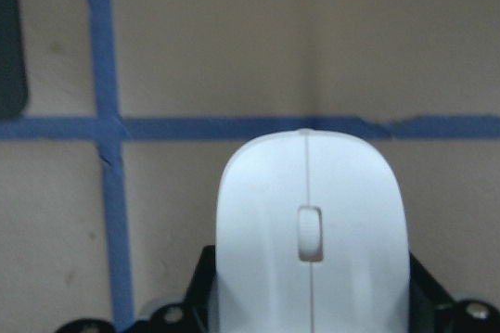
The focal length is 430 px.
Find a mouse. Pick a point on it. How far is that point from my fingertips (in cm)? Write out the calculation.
Where the fingertips would meet: at (304, 265), depth ≈ 16.0 cm
Mouse: at (313, 245), depth ≈ 12.7 cm
Forward = object depth − fingertip depth = 12.7 − 16.0 = -3.3 cm
Right of the fingertips ≈ 0.0 cm
Down from the fingertips ≈ -1.8 cm
Straight-line distance = √(forward² + right² + down²) = √((-3.3)² + 0.0² + (-1.8)²) = 3.8 cm
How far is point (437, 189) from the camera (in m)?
0.178
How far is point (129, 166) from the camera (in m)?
0.180
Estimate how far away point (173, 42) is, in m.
0.173
